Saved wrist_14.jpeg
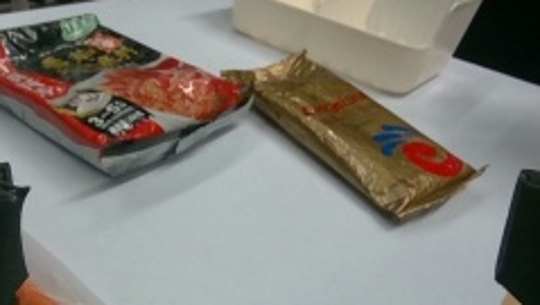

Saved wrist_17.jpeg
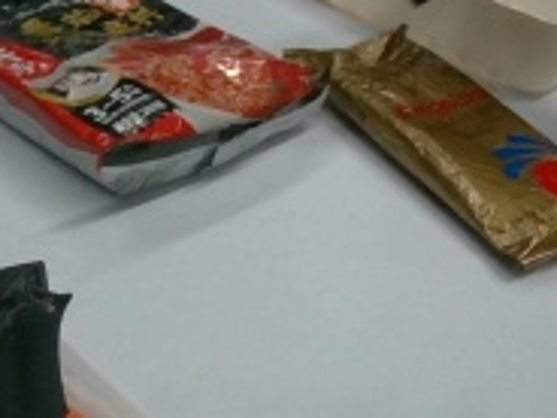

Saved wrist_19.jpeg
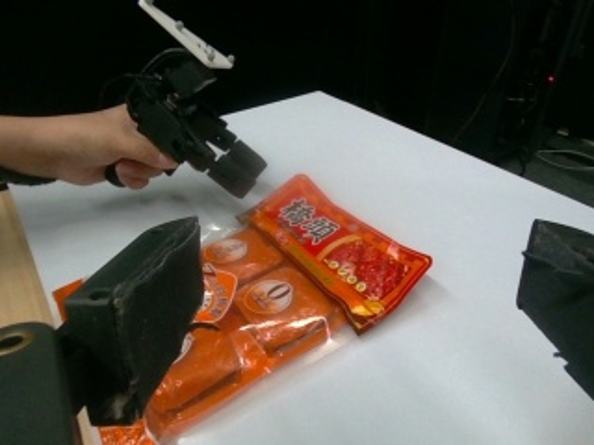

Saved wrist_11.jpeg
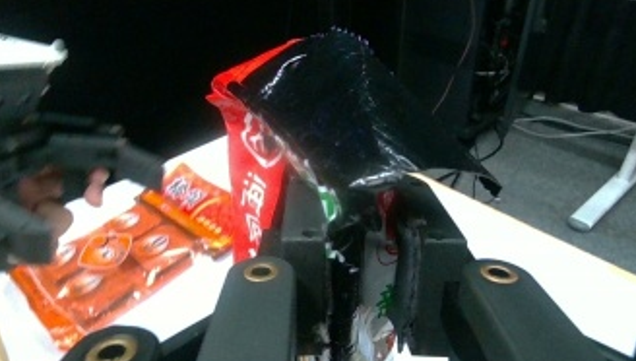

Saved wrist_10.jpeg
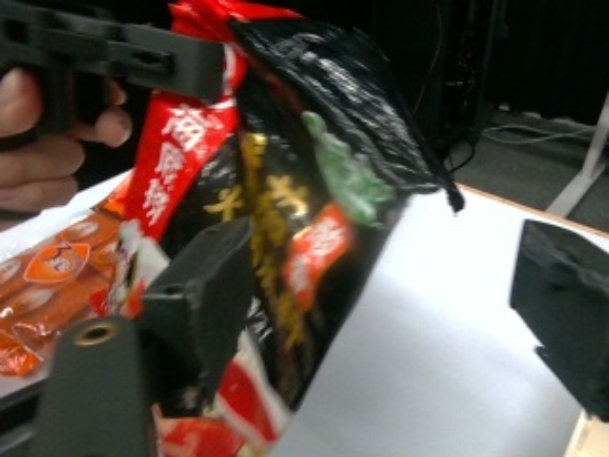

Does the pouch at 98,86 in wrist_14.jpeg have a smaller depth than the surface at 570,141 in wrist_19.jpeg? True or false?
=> True
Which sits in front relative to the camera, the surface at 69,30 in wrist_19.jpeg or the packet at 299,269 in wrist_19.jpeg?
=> The packet at 299,269 in wrist_19.jpeg
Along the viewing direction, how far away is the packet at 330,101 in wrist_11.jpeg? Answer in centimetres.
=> 9.5 cm
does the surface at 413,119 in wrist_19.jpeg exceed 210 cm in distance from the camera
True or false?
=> False
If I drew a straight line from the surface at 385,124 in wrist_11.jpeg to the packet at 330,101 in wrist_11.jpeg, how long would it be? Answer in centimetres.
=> 1.4 cm
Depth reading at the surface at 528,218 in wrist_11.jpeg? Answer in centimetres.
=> 147.0 cm
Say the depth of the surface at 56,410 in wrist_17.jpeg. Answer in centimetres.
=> 8.6 cm
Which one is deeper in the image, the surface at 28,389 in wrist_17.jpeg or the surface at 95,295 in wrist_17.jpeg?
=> The surface at 95,295 in wrist_17.jpeg
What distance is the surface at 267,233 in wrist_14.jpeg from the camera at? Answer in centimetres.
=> 27.6 cm
